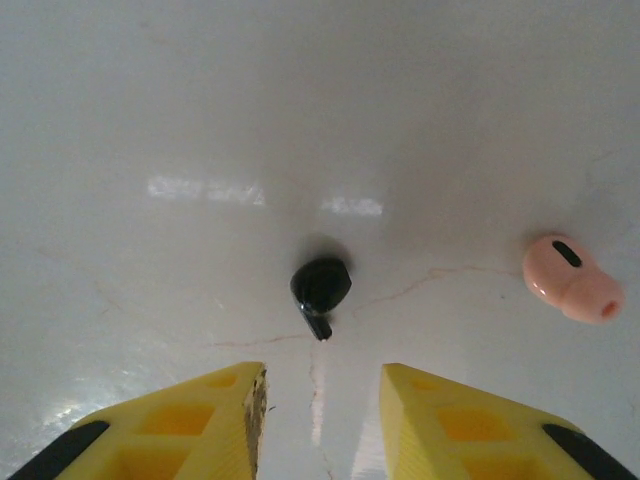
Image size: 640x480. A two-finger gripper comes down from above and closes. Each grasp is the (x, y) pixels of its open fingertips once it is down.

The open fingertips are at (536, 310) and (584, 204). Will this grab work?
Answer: Yes

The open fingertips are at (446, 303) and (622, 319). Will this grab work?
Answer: No

